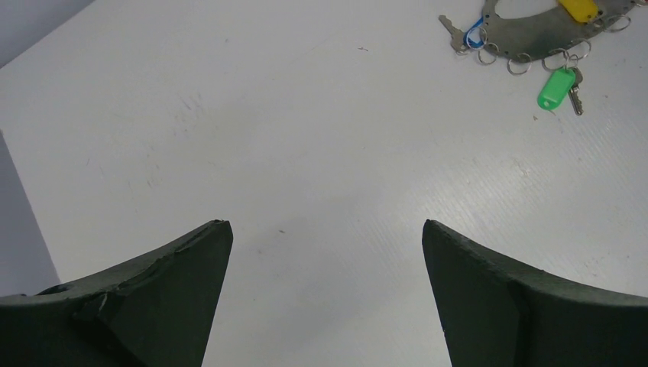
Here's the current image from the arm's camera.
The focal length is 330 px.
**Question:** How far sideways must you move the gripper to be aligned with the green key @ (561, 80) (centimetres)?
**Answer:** right by 24.1 cm

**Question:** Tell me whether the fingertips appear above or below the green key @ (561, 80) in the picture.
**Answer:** below

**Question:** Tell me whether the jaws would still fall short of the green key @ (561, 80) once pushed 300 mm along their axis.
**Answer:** no

